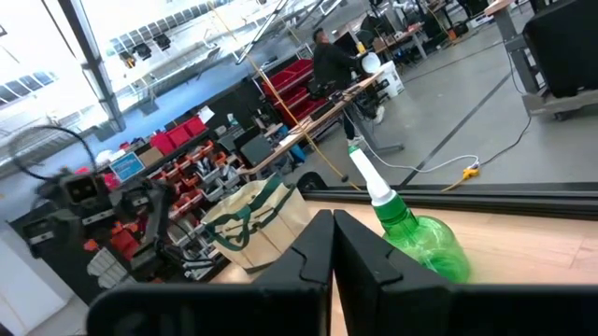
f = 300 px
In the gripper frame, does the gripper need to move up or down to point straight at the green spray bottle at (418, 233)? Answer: down
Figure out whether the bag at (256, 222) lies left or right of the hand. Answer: left
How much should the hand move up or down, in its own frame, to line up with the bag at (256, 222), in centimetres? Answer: 21.9 down
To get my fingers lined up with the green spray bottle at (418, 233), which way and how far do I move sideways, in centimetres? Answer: 11.1 right
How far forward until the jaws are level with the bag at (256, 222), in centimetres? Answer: 37.4
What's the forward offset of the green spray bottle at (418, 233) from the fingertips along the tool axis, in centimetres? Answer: 17.5
